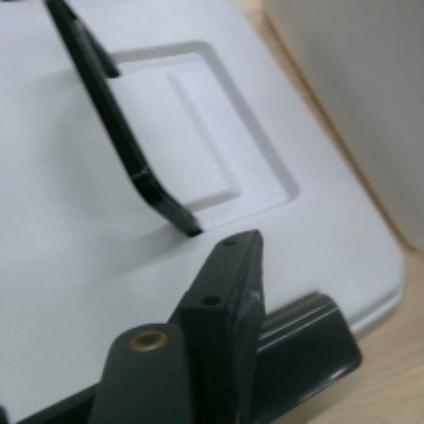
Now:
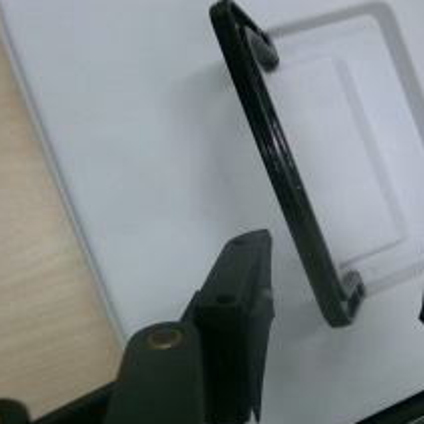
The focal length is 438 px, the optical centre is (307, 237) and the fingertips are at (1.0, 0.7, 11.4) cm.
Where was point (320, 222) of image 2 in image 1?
[169, 190]
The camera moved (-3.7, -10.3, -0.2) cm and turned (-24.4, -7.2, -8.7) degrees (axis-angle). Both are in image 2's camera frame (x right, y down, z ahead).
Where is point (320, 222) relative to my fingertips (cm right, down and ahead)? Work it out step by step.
Same point in image 1: (169, 190)
Lens distortion: small
Without the rotation = (169, 190) rotated by (24.4, 7.2, 8.7) degrees = (236, -36)
Parallax in y = -36 − 222 = -258 px
Pixels from centre = -36 − 237 = -273 px
Depth = (focal length × move down − pixels from centre × move ahead) ÷ parallax = (438 × (-10.3) − (-273) × (-0.2)) ÷ (-258) = (-4511.4 − 54.6) ÷ (-258) = -4566 ÷ (-258) = 17.7 cm
Right of the camera = (x − centre x) × depth ÷ focal length = (320 − 307) × 17.7 ÷ 438 = 0.5 cm
Down from the camera = (y − centre y) × depth ÷ focal length = (222 − 237) × 17.7 ÷ 438 = -0.6 cm
From the fingertips = (right, down, depth) − fingertips = (0.5, -0.6, 17.7) − (1.0, 0.7, 11.4) = (-0.5, -1.3, 6.3) cm
Between the fingers? no
